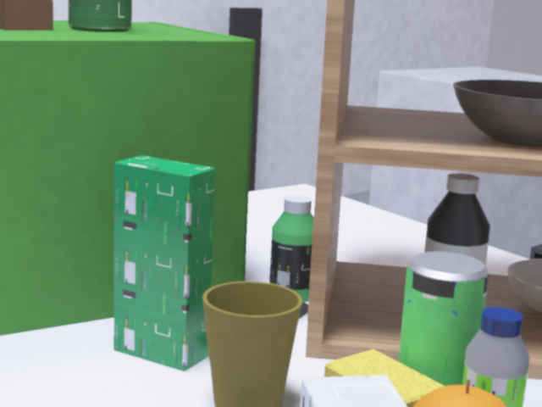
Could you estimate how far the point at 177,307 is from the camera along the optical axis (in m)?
0.786

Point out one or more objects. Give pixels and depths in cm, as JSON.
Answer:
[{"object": "can", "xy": [441, 314], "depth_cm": 71.8}]

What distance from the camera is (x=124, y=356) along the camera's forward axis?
823mm

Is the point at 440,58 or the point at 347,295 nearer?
the point at 347,295

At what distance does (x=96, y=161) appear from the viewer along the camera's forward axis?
2.823 ft

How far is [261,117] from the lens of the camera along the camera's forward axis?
4.536 meters

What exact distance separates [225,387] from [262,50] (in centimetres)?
383.5

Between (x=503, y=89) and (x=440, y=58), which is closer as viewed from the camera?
(x=503, y=89)

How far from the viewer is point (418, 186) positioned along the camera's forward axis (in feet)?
8.468

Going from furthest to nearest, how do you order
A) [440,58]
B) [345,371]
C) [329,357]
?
[440,58]
[329,357]
[345,371]

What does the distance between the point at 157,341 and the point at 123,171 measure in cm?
15.4

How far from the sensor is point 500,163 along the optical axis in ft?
2.536

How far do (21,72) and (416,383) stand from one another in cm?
43.5

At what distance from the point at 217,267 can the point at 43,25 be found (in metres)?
0.307

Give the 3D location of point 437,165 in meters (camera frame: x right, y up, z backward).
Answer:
(0.144, 0.033, -0.780)

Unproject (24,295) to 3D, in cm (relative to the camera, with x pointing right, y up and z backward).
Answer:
(-23.4, -8.7, -85.6)

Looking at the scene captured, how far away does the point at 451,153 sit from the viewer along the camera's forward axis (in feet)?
2.547

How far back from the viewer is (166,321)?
2.609 feet
